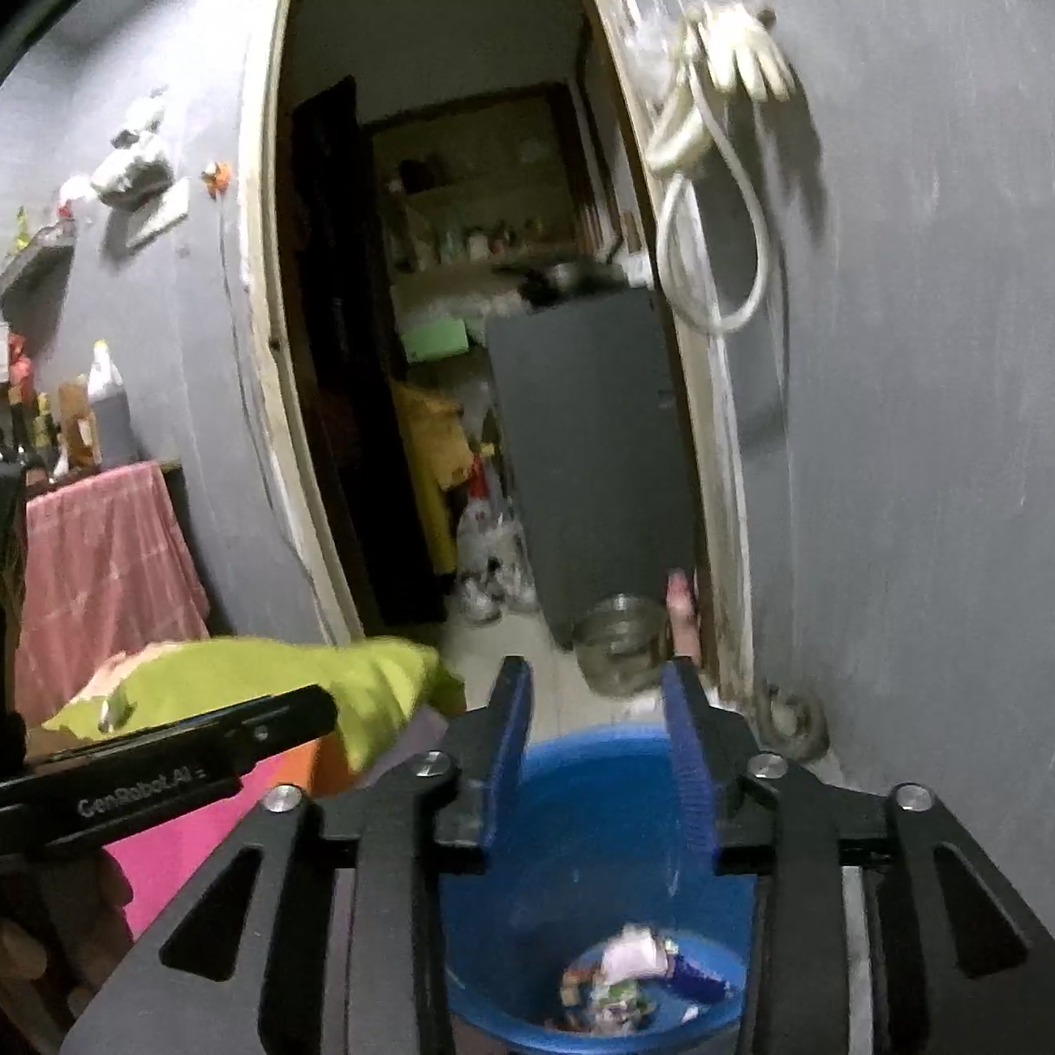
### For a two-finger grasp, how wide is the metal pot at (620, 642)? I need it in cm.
Around 21.1 centimetres across.

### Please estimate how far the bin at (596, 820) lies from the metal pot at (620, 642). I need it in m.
Roughly 0.683 metres.

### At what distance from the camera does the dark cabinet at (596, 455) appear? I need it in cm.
Roughly 115.4 centimetres.

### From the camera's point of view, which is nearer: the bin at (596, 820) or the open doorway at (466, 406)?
The bin is closer.

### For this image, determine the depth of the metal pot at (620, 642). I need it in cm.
It's roughly 107.0 centimetres from the lens.

